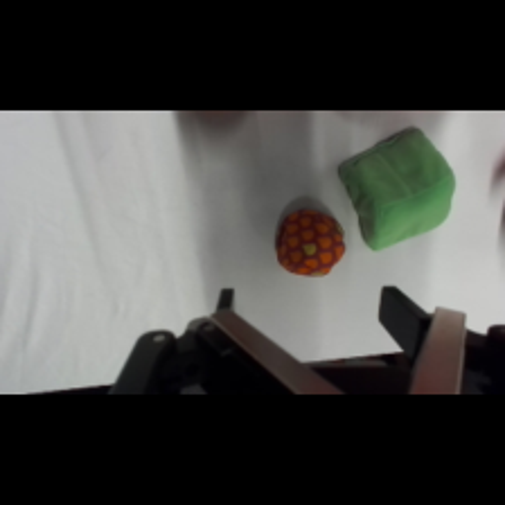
In the real world, how wide is the red ball?
6.2 cm

Taking depth into account, what's the distance between the soft-looking green block at (x=397, y=188) and the white table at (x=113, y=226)?
28.3 cm

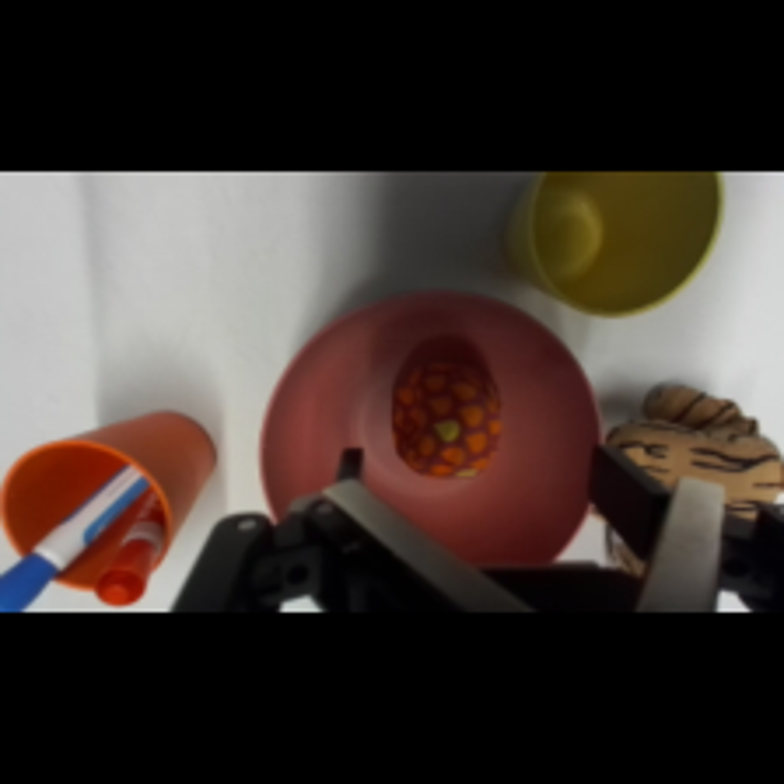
Taking depth into account, what's the distance between the pink bowl at (x=323, y=421) and the orange-red cup at (x=176, y=449)?
8.0 cm

